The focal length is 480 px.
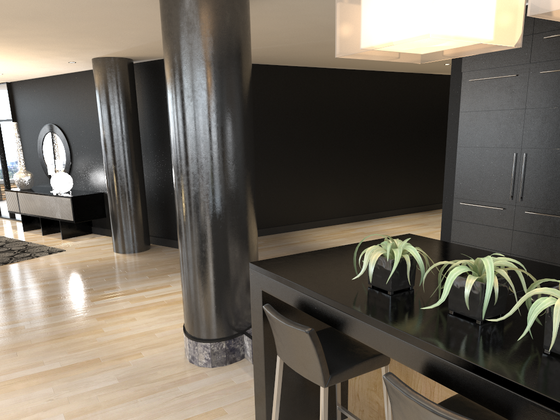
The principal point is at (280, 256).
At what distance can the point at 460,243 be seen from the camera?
512cm

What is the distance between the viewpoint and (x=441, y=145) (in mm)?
10043

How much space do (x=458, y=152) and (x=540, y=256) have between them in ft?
4.33

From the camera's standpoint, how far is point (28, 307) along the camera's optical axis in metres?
5.05

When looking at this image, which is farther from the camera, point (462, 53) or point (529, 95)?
point (529, 95)

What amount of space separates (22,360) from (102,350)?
0.61 metres

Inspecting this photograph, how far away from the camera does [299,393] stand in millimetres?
2737

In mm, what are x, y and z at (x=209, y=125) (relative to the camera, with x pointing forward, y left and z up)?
(3245, 476, 879)

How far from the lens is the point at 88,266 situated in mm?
6541

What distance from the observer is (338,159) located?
8710mm

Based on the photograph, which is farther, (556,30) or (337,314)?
(556,30)

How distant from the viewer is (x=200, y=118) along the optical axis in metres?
3.22

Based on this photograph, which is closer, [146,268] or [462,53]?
[462,53]

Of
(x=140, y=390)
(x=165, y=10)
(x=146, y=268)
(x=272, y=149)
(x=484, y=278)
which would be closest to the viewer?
(x=484, y=278)

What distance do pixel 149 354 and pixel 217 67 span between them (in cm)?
226

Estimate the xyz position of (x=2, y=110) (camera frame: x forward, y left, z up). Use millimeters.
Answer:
(9633, 5538, 2904)

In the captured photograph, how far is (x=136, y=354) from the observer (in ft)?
12.9

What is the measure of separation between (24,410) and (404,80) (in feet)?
27.7

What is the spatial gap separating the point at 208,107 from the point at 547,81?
2.94 metres

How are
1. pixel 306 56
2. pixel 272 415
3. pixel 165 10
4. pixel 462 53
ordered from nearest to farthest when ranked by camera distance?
pixel 462 53
pixel 272 415
pixel 165 10
pixel 306 56

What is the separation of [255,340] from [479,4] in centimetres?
183

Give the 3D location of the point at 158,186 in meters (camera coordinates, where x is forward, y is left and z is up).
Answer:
(7.40, 1.87, 1.07)

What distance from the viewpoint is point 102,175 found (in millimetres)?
8178
